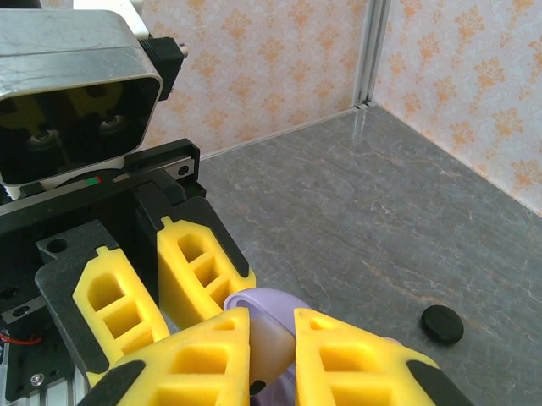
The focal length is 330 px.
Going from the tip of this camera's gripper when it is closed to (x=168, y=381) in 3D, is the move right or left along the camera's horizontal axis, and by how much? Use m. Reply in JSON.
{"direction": "left", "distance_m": 0.019}

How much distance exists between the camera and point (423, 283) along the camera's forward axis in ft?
1.540

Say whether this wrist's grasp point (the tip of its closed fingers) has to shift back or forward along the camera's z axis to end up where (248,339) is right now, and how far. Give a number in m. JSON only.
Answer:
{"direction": "back", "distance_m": 0.020}

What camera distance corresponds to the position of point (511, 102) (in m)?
0.560

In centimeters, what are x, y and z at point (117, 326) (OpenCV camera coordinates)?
(-5.0, 4.0, 10.5)

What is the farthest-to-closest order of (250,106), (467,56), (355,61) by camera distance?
(355,61) > (250,106) > (467,56)

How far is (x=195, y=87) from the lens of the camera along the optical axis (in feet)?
2.219

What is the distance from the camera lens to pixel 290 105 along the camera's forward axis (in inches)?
32.03

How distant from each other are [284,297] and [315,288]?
1.240ft

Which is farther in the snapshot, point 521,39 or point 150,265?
point 521,39

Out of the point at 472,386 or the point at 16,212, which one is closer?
the point at 16,212

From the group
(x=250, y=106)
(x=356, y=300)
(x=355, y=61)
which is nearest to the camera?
(x=356, y=300)

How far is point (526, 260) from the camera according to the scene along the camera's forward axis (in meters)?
0.491

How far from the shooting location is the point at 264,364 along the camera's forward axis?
0.092 m

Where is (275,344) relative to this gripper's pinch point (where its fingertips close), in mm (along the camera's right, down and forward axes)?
(0, 6, 1)

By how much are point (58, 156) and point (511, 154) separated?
27.41 inches

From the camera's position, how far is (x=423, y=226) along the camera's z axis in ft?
1.785

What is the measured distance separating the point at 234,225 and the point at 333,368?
495 millimetres

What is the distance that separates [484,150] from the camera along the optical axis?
2.071 feet

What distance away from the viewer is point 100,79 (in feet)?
0.252

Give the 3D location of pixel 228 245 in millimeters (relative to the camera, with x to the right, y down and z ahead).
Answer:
(-19, 18, 134)

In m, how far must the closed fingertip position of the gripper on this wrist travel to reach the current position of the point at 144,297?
0.046

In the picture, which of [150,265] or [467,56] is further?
[467,56]

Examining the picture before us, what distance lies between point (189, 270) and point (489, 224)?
22.47 inches

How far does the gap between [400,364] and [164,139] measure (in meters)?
0.724

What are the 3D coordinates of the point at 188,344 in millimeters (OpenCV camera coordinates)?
(-18, 31, 71)

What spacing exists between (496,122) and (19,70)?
0.703 m
